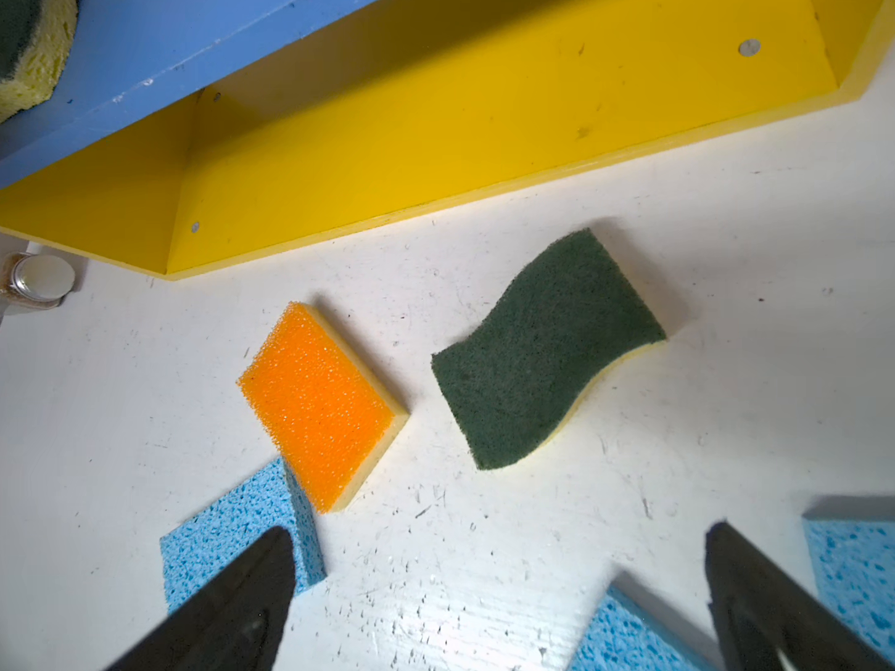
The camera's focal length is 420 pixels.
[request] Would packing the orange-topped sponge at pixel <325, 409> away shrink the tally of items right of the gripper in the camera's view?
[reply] no
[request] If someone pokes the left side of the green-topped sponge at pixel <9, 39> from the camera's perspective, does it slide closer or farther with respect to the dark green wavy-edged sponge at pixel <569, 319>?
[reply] closer
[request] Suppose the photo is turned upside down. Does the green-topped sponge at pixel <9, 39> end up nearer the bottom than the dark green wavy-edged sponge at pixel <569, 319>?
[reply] yes
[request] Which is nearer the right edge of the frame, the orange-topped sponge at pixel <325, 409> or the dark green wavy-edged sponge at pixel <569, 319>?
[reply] the dark green wavy-edged sponge
